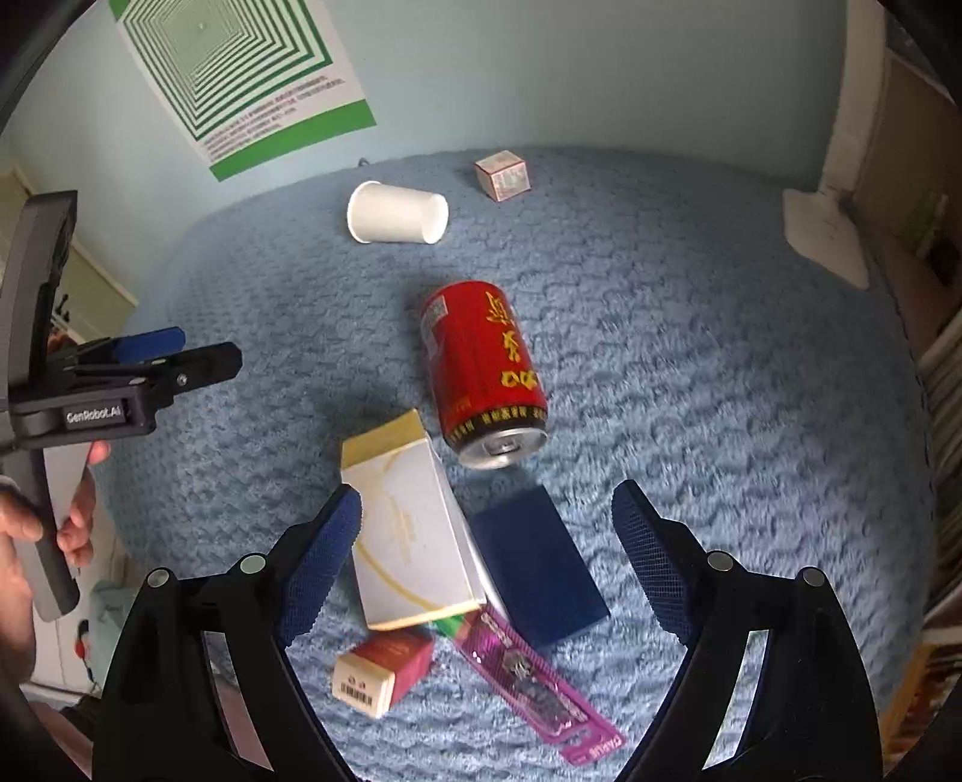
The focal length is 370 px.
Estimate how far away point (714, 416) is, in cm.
22.6
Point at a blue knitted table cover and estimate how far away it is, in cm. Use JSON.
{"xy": [691, 372], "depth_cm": 24.4}
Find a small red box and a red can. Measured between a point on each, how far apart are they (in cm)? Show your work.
Small red box: pixel (382, 671), depth ≈ 14.3 cm
Red can: pixel (484, 370), depth ≈ 20.7 cm
Gap in the image plane ≈ 16.2 cm
Depth gap = 20.7 - 14.3 = 6.4 cm
Straight-line distance = √(gap in the image plane² + depth gap²) = √(16.2² + 6.4²) = 17.4 cm
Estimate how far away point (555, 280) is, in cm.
31.0
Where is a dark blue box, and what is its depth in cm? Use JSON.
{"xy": [537, 566], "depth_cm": 19.1}
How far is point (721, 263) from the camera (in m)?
0.281
